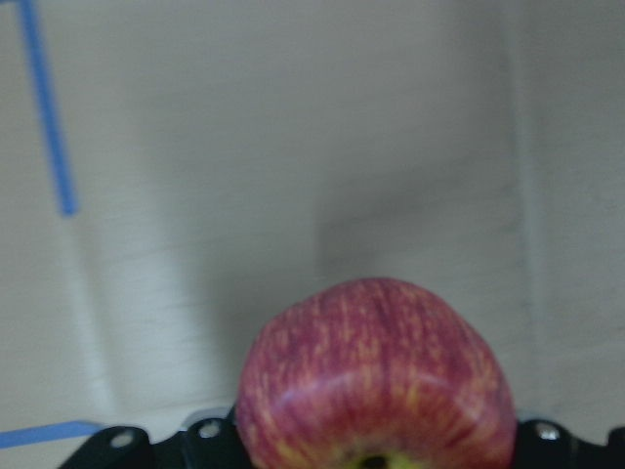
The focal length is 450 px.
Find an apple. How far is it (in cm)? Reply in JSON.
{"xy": [369, 376], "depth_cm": 8.9}
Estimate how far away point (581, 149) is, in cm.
20.8
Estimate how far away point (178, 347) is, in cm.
22.8
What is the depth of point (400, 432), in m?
0.09
